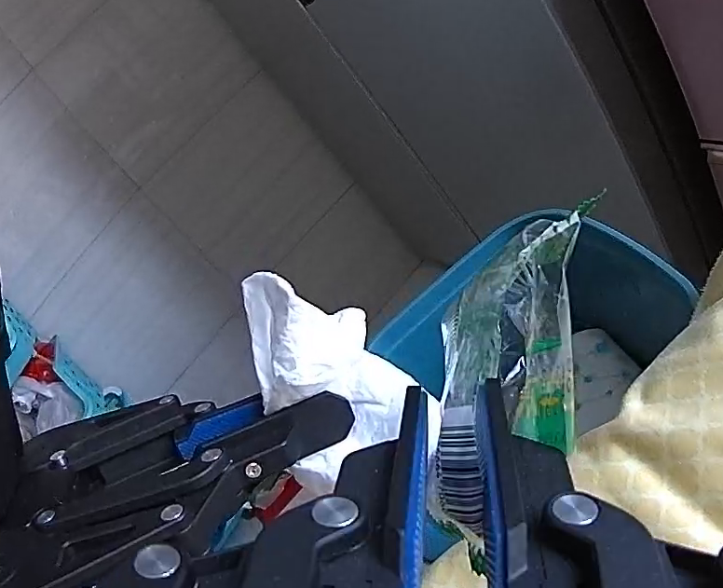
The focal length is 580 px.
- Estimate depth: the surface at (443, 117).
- 88.9cm
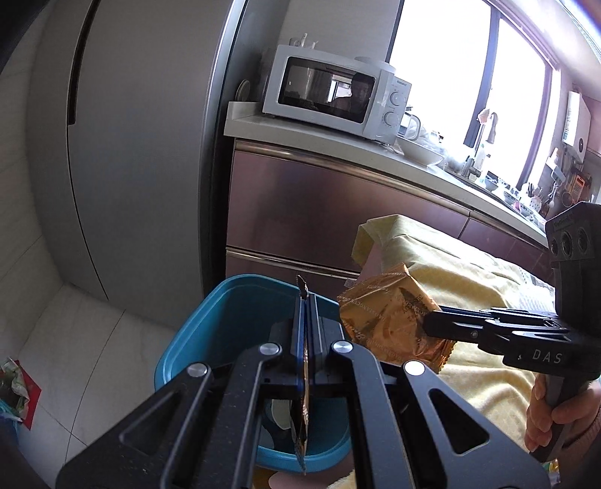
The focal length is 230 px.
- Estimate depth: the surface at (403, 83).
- 56.3cm
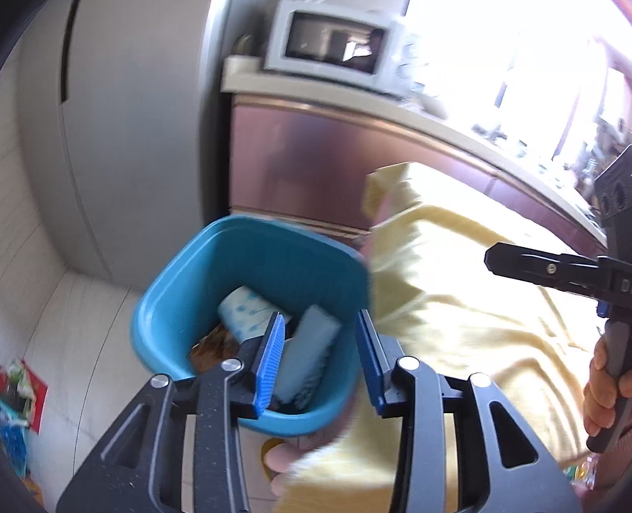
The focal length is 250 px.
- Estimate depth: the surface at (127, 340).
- 68.6cm
